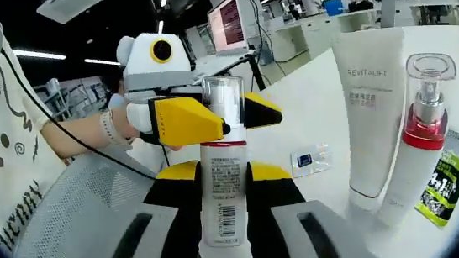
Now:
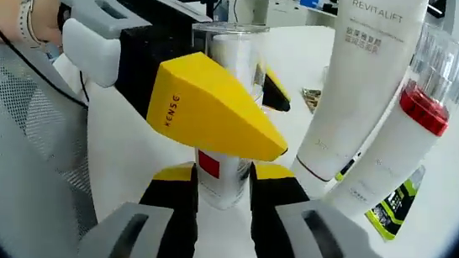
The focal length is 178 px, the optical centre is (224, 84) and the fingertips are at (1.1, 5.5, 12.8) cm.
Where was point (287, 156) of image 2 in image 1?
[342, 188]
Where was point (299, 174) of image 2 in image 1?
[355, 198]
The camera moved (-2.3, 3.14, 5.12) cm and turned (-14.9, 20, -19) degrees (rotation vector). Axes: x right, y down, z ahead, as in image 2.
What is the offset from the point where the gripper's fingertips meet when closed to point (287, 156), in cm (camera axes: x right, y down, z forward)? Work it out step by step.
In image 1: (342, 188)
Lens distortion: too large to triangulate
Estimated depth ≈ 17.4 cm
Right of the camera ≈ 6.9 cm
Down from the camera ≈ 7.9 cm
Offset = (right, down, depth) − fingertips = (6.9, 7.9, 17.4) − (1.1, 5.5, 12.8) = (5.8, 2.4, 4.6) cm
If I closed now, would that point be between the fingertips? no
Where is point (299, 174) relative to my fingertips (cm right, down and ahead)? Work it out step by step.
In image 1: (355, 198)
Lens distortion: too large to triangulate
Estimated depth ≈ 13.5 cm
Right of the camera ≈ 6.8 cm
Down from the camera ≈ 8.1 cm
Offset = (right, down, depth) − fingertips = (6.8, 8.1, 13.5) − (1.1, 5.5, 12.8) = (5.7, 2.6, 0.7) cm
If I closed now, would that point be between the fingertips? no
